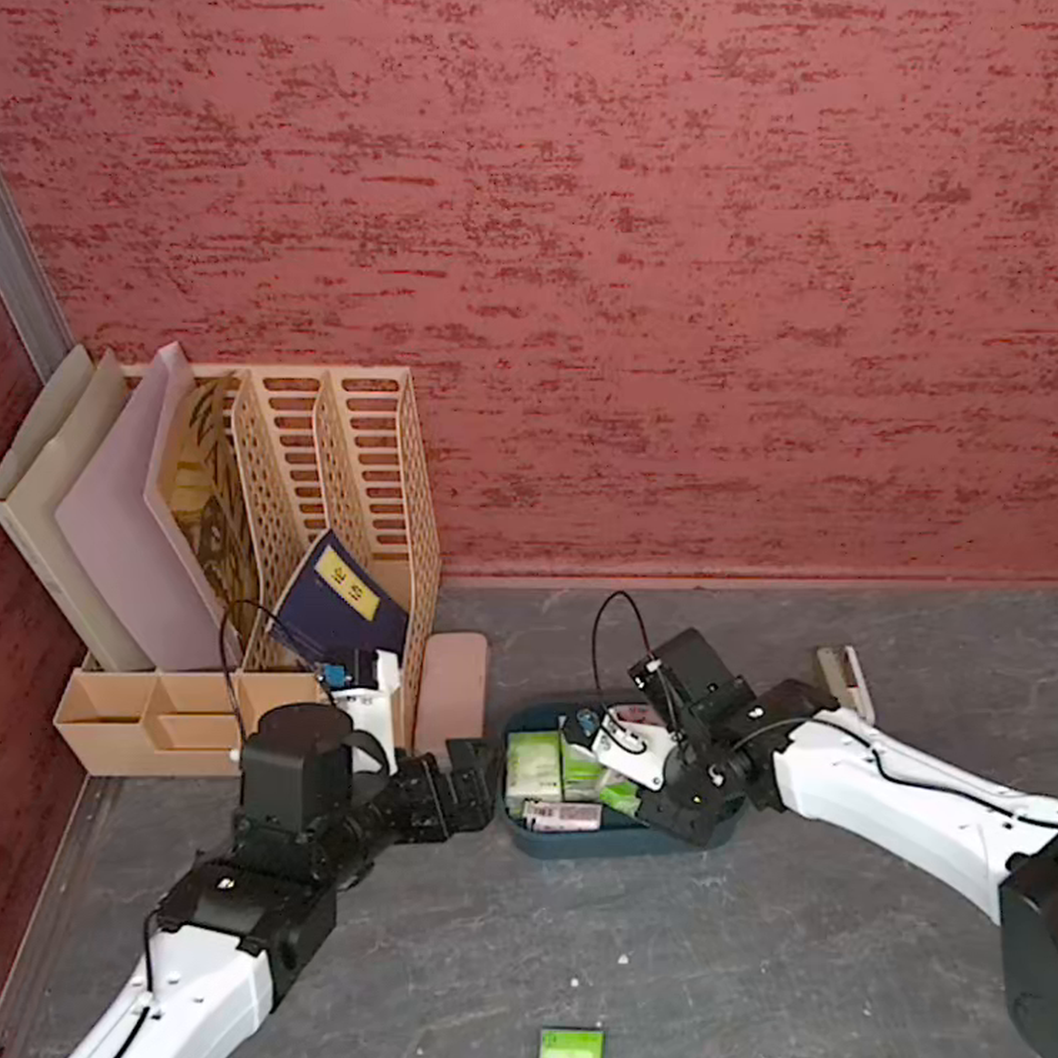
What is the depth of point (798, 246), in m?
0.94
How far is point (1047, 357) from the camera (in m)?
1.04
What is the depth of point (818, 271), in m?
0.96
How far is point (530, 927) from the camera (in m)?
0.95
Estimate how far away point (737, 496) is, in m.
1.18
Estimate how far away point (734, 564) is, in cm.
125.9
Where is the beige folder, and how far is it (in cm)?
(44, 464), 90.4 cm
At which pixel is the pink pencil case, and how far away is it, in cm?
(453, 701), 109.7 cm
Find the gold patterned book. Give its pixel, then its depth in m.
(200, 494), 1.018 m
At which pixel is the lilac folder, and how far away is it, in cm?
(109, 514), 92.0 cm
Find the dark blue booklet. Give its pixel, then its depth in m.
(333, 608), 1.068 m
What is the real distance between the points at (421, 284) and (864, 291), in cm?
41.8
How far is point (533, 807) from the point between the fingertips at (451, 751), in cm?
16.9
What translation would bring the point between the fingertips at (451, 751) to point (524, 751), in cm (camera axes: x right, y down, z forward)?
4.4, 1.2, 17.1
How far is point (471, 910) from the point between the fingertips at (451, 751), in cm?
20.9
